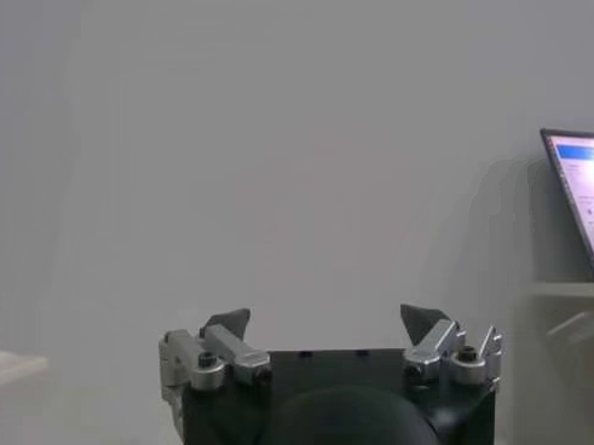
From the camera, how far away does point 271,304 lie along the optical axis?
57.6 centimetres

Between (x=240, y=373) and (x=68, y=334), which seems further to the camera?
(x=68, y=334)

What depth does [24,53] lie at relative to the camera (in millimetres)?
556

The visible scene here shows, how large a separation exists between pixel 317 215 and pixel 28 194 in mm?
394

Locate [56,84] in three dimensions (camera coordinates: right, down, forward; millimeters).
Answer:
(-330, -190, 562)

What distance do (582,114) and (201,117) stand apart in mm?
660

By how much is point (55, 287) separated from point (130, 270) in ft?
0.316

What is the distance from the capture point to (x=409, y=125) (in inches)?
25.21

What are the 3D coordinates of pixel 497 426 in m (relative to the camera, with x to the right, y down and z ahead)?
(0.311, 0.316, 0.593)

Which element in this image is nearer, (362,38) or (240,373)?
(240,373)

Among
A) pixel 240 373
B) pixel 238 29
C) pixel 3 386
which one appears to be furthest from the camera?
pixel 238 29

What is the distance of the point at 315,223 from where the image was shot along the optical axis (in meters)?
0.599

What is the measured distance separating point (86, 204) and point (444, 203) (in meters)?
0.530

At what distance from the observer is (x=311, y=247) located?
59.3 cm

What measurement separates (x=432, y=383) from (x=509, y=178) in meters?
0.607

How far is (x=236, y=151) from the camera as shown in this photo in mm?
594

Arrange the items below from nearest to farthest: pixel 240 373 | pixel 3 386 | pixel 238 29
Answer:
pixel 240 373 < pixel 3 386 < pixel 238 29

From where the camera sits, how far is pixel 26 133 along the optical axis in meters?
0.551

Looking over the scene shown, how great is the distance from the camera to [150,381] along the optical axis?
0.543 m

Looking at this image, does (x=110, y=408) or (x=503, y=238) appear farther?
(x=503, y=238)

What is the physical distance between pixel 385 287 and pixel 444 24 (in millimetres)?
457

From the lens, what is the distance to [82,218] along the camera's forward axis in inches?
21.79

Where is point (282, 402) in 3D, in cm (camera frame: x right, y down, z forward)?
(-0.5, 6.2, 13.7)
